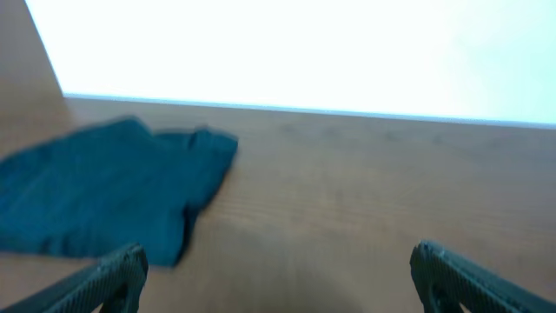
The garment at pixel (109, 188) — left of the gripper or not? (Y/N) Y
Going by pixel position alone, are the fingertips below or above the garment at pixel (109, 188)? below
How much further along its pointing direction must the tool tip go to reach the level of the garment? 19 cm
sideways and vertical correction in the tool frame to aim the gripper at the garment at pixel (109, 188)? 19 cm to the left; 9 cm down
